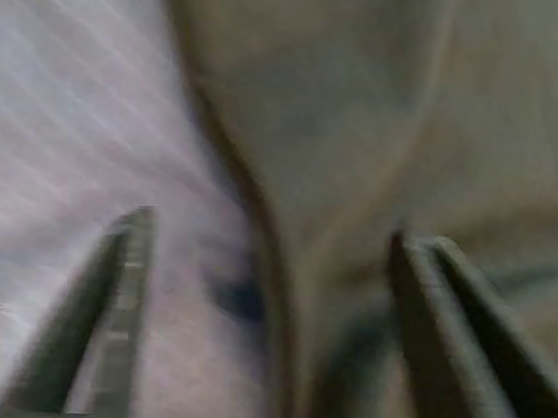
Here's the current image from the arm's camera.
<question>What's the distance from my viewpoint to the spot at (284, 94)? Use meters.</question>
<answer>About 0.14 meters.</answer>
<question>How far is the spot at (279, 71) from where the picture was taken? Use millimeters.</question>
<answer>About 142 millimeters.</answer>
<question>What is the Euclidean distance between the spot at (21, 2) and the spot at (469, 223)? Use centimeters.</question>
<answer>About 12 centimeters.</answer>
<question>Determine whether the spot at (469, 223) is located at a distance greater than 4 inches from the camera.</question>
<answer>Yes.</answer>
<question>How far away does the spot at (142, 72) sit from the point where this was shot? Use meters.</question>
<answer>About 0.15 meters.</answer>
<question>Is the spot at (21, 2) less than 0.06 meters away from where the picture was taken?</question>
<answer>No.</answer>
